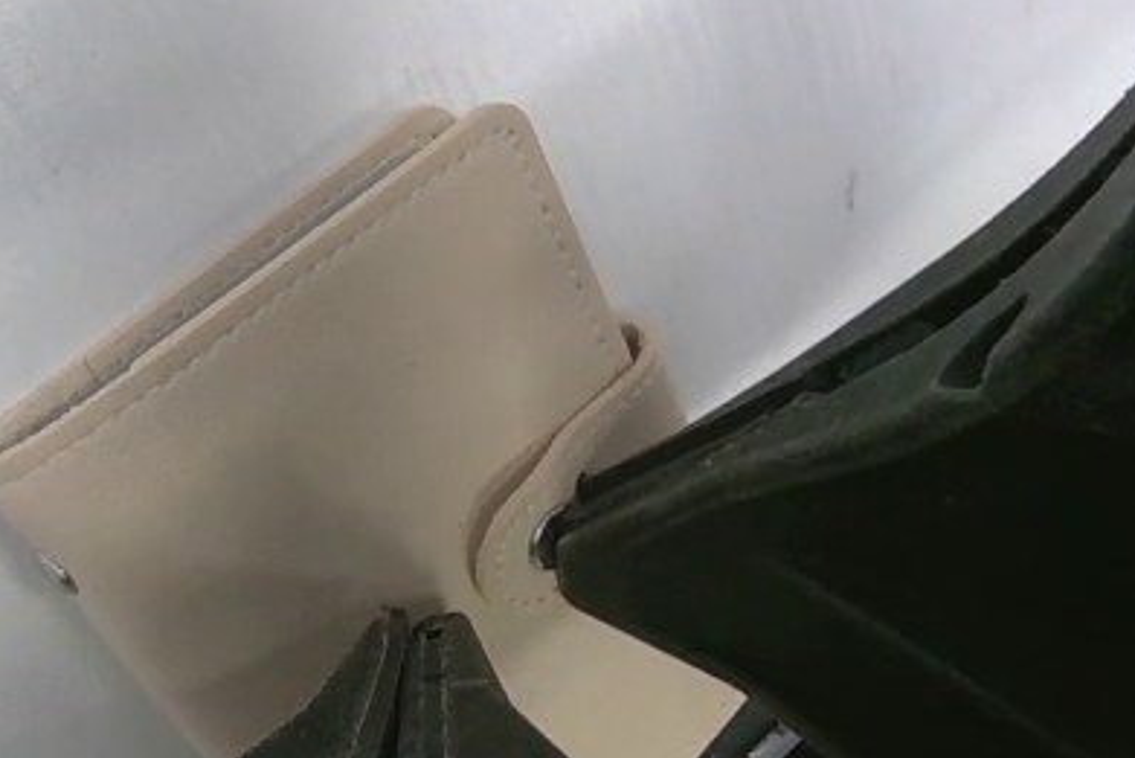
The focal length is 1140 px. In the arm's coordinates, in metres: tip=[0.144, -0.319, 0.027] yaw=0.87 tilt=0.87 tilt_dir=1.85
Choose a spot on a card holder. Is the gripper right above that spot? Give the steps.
Card holder: at (338, 431)
Going straight down, the gripper lands at: (366, 613)
Gap right in the picture ≈ -0.011 m
Gap up in the picture ≈ 0.029 m
Picture right, in the arm's axes = (cos(yaw), sin(yaw)) = (cos(0.87), sin(0.87)) = (0.645, 0.764)
Picture up, in the arm's axes = (-sin(yaw), cos(yaw)) = (-0.764, 0.645)
Move = gap right * picture right + gap up * picture up = -0.011 * (0.645, 0.764) + 0.029 * (-0.764, 0.645) = (-0.029, 0.010) m
Goal = tip + move = (0.144, -0.319) + (-0.029, 0.010) = (0.115, -0.309) m
Distance to move = sqrt((-0.029)^2 + 0.010^2) = 0.031 m
Lined up (within 0.02 m)? 0.031 >= 0.02, so no
